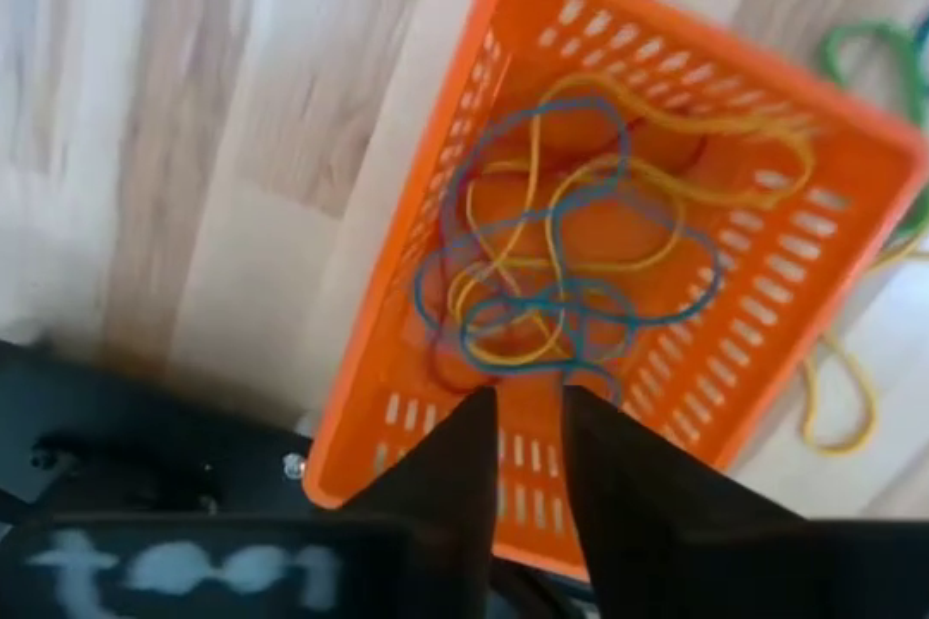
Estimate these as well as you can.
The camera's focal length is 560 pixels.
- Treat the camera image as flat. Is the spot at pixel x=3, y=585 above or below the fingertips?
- Below.
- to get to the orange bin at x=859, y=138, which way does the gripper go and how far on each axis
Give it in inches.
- Right 3.2in, up 2.0in, forward 1.7in.
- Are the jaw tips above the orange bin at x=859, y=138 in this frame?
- No.
